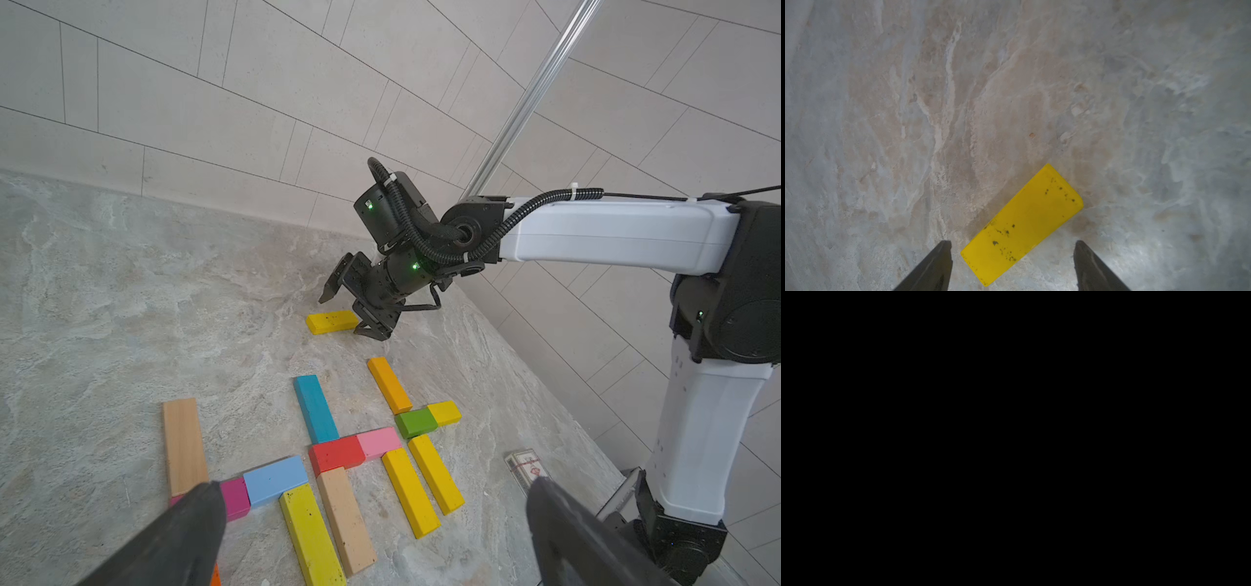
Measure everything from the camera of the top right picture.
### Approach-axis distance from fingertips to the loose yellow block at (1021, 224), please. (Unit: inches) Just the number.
0.5

